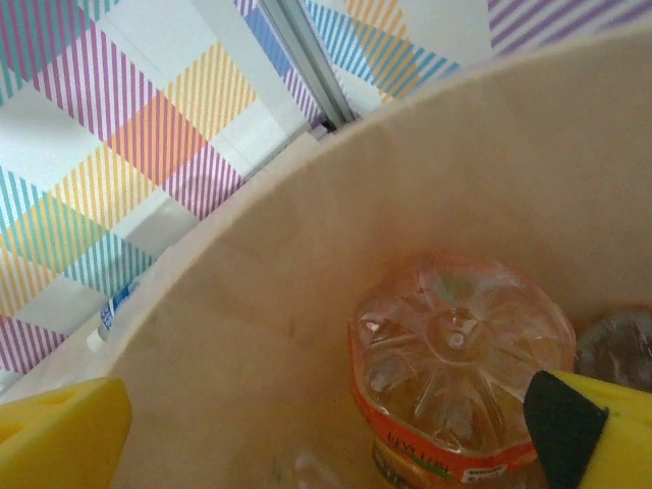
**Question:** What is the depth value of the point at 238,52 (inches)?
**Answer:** Somewhere near 18.8 inches.

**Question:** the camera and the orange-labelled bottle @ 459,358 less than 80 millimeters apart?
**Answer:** no

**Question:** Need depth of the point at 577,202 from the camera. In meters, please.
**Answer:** The point at 577,202 sits about 0.122 meters away.

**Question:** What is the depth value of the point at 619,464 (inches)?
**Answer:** About 2.6 inches.

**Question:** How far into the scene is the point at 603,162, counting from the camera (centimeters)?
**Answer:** I'd estimate 10.8 centimeters.

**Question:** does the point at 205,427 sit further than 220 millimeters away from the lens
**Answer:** no

